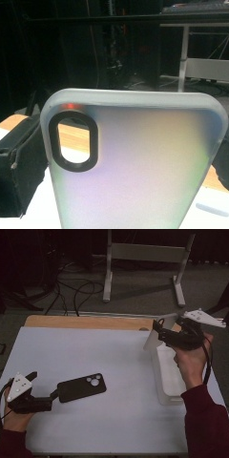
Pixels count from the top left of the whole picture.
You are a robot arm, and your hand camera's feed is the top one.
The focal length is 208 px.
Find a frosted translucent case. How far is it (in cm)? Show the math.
Pixel: (135, 167)
Edges: (48, 159), (213, 159)
Span in the image = 213 − 48 = 165 px
Actual span ≈ 6.3 cm
Distance from the camera = focal length × actual span ÷ span in the image = 208 × 6.3 ÷ 165 = 7.9 cm
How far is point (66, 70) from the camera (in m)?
1.501
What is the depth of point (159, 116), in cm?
6.9
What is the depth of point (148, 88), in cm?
204.2
